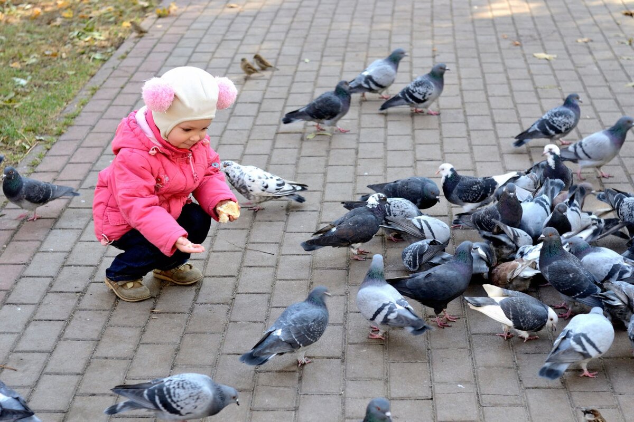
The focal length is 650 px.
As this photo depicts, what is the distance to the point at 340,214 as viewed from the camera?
18.6ft

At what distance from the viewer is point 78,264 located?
5.11 meters

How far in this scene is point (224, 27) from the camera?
33.1 feet

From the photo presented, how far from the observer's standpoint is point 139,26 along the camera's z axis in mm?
9742

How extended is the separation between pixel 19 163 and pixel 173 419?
411 centimetres

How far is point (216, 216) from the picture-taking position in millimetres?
4523

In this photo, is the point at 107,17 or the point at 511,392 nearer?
the point at 511,392

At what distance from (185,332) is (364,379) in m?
1.27

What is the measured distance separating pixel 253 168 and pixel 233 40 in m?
4.37

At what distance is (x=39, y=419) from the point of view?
11.8 feet

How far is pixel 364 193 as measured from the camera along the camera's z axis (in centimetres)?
598

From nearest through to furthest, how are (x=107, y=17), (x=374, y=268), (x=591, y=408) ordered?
1. (x=591, y=408)
2. (x=374, y=268)
3. (x=107, y=17)

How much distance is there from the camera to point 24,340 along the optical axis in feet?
14.2

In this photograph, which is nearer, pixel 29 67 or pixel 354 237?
pixel 354 237

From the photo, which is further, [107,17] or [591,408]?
[107,17]

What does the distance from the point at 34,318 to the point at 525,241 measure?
142 inches

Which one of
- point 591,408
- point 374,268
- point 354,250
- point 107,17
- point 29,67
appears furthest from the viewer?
point 107,17

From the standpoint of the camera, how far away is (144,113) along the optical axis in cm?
424

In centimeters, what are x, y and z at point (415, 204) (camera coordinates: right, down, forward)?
(83, -5, 548)

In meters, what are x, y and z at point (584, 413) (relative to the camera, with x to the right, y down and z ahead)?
(1.46, 1.11, 3.55)

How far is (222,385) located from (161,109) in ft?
5.39

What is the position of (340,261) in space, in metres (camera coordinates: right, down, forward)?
(0.19, 0.40, 5.14)

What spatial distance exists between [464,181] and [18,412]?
12.4 ft
